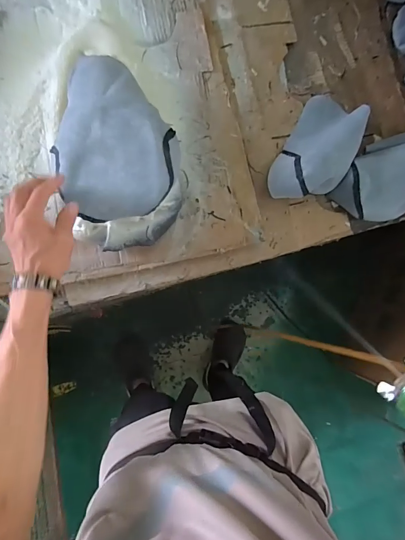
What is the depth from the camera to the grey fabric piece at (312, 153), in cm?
67.3
